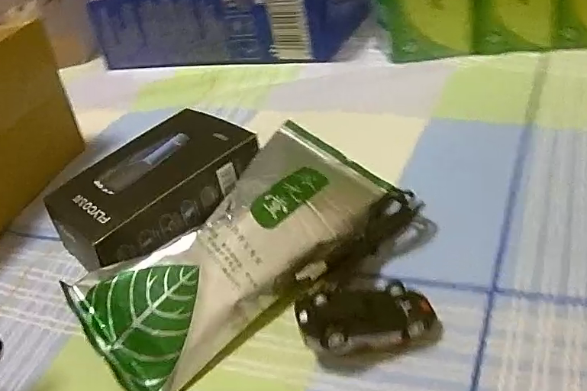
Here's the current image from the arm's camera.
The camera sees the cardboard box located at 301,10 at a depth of 49 centimeters.
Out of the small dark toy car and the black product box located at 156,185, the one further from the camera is the black product box.
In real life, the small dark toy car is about 6 centimeters long.
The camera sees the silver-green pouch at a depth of 27 centimeters.
